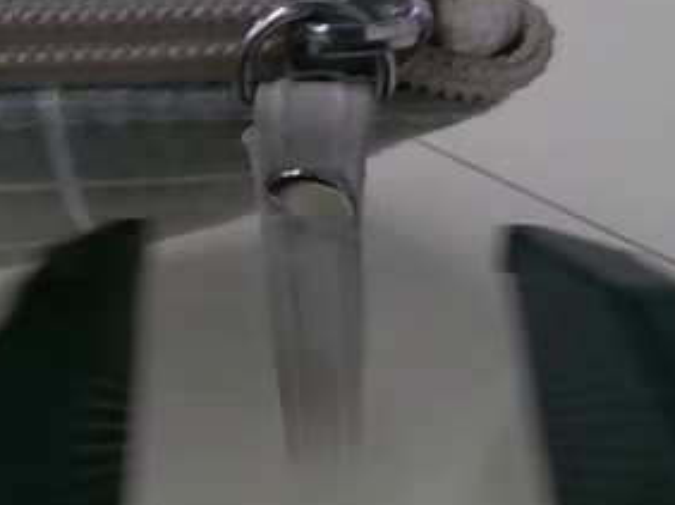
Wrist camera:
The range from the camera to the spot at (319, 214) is 3.5 inches.
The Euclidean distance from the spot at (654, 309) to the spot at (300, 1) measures 1.6 inches.
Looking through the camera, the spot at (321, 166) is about 3.4 inches away.
